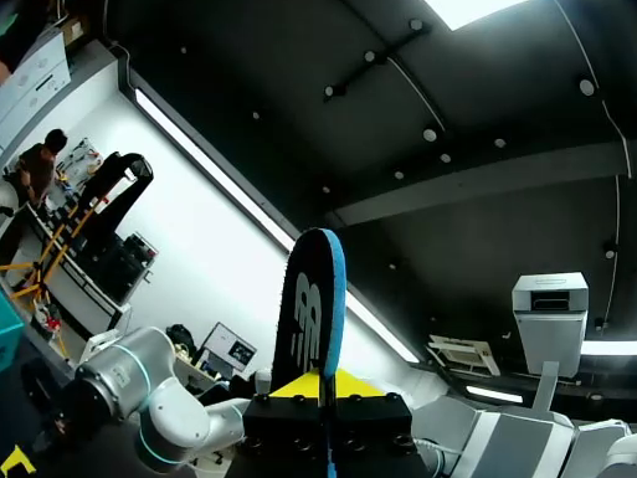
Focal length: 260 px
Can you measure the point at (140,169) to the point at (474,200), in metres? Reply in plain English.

Measured point to point, the point at (140,169) and the point at (474,200) are 3.021 metres apart.

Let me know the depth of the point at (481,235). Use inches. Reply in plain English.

In camera coordinates, the point at (481,235) has a depth of 93.5 inches.

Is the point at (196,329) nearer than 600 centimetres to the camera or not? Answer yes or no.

Yes

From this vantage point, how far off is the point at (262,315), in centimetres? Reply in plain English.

In camera coordinates, the point at (262,315) has a depth of 314.6 centimetres.

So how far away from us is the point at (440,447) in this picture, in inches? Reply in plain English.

The point at (440,447) has a depth from the camera of 14.2 inches.

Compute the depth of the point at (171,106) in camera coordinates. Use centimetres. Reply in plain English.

From the lens, the point at (171,106) is about 246.0 centimetres away.

